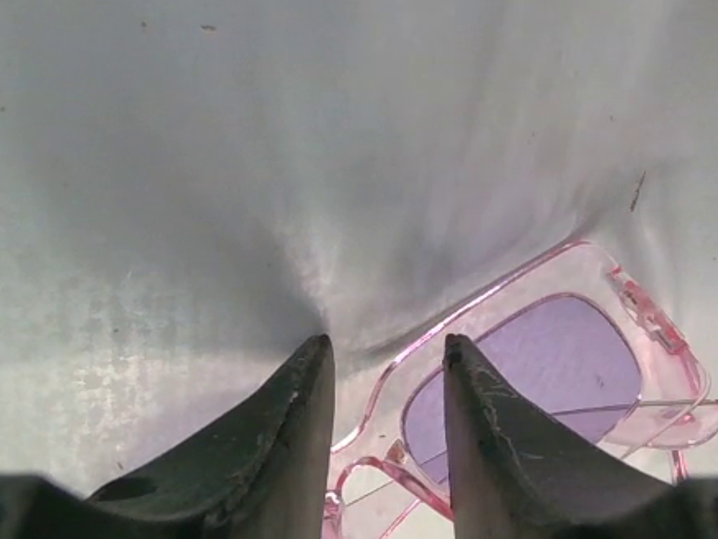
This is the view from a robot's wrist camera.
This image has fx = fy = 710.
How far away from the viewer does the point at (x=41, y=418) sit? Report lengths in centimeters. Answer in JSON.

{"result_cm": 13.7}

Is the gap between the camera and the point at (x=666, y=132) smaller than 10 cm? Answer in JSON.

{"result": false}

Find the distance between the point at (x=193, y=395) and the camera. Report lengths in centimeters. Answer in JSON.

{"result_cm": 14.8}

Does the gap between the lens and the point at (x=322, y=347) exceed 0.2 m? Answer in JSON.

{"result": false}

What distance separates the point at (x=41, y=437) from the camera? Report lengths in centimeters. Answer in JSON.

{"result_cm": 14.0}

